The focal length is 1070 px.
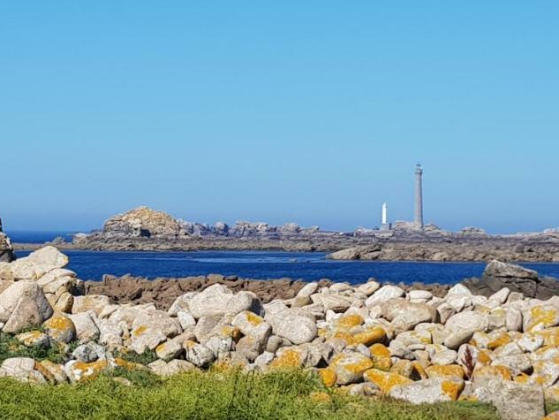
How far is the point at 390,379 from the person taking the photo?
17921 millimetres

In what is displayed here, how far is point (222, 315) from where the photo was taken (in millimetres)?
21793

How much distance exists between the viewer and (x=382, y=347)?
66.2 ft

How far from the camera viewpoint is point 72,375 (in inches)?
646

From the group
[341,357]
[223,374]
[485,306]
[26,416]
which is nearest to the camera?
[26,416]

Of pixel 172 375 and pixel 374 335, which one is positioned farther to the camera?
pixel 374 335

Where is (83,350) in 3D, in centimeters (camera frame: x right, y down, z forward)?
(-332, 238, 1798)

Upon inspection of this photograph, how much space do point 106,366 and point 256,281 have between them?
17887 mm

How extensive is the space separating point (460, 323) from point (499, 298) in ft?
10.8

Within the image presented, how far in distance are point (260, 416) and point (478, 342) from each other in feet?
36.4

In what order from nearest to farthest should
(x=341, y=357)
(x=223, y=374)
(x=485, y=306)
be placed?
(x=223, y=374) < (x=341, y=357) < (x=485, y=306)

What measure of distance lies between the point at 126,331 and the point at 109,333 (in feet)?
1.83

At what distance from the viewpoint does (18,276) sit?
24.1 meters

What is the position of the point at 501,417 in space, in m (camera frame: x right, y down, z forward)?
(3.10, 2.92, 15.50)

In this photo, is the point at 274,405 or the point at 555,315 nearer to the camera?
the point at 274,405

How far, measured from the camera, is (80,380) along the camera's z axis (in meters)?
14.4

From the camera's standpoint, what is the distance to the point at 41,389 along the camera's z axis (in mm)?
12236

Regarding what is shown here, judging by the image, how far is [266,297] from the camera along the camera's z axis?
30.1m

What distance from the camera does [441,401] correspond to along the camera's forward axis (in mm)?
16381

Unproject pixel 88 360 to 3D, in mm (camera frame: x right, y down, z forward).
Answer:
(-3202, 2530, 17848)

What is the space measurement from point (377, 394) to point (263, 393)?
4.43m

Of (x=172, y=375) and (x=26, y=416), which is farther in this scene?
(x=172, y=375)

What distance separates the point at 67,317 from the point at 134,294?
8657mm
